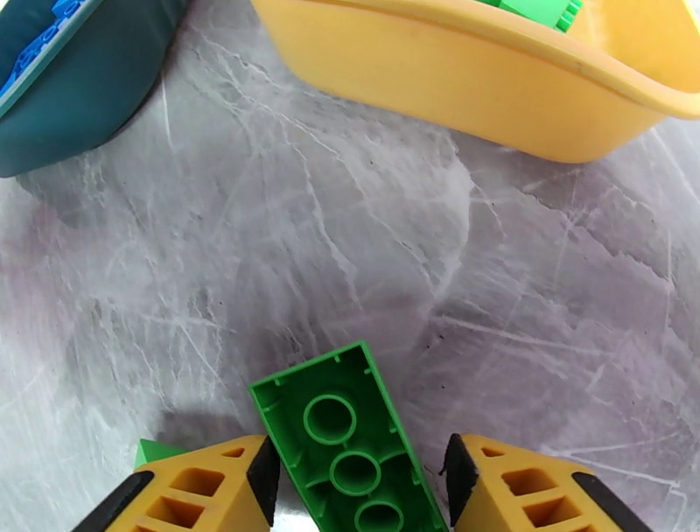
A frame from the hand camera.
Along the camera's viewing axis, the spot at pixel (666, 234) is 10.9 cm out.
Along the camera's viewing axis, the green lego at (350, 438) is 8.4 cm out.
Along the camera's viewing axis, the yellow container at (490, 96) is 8.3 cm out.
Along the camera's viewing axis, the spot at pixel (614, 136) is 8.1 cm out.
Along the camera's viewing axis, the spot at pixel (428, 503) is 8.1 cm out.
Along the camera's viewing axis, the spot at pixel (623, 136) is 8.0 cm out.
